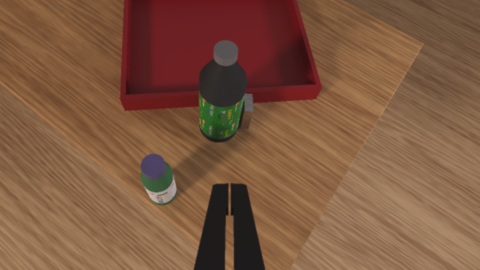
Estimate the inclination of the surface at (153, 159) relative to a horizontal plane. 0°
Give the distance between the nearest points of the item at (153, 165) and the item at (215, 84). 95 millimeters
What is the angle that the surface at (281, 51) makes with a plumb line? 90°
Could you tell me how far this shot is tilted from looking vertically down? 27°
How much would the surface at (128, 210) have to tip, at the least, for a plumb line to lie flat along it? 90°
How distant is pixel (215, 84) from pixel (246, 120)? 137 millimeters
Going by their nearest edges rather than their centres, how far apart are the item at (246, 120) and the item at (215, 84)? 4 millimeters
